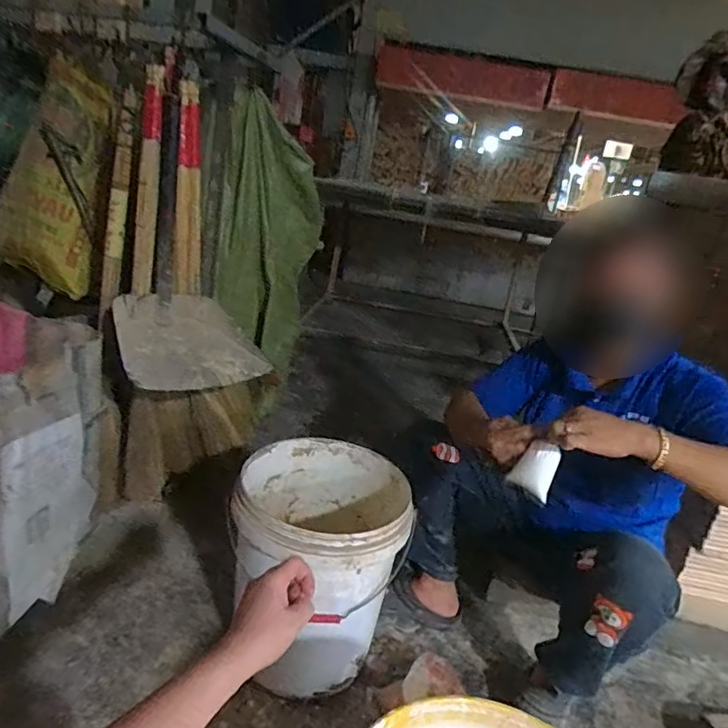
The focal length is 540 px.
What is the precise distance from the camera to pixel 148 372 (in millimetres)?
1078

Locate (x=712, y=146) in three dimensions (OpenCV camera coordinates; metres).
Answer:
(1.083, -0.678, 1.671)

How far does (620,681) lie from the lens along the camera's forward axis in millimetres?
1110

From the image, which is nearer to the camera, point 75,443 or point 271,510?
point 75,443

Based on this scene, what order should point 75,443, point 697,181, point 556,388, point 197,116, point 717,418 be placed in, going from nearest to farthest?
point 717,418
point 75,443
point 556,388
point 197,116
point 697,181

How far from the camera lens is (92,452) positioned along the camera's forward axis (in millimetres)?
1005

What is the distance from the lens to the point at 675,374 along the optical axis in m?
0.91

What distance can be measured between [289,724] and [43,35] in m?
1.63

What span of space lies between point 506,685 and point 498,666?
0.04 meters

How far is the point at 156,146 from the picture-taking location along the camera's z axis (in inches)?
43.16

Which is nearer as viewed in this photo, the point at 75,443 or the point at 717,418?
the point at 717,418

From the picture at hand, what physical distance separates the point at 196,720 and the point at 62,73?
63.50 inches

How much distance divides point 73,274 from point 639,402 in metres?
1.46

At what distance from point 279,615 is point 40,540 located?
1.894 feet

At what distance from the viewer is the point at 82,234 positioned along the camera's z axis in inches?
60.62

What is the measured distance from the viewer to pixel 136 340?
3.534 ft

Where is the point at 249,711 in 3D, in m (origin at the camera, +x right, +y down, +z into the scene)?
(-0.190, 0.579, 0.896)

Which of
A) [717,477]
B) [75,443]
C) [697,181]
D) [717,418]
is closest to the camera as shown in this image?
[717,477]

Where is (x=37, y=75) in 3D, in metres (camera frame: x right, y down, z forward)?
(-0.866, -0.766, 1.424)

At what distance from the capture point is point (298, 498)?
3.624 feet

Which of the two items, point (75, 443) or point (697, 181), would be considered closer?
point (75, 443)

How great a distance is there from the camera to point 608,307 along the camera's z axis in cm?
95.2

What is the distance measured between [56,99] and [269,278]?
2.406 ft
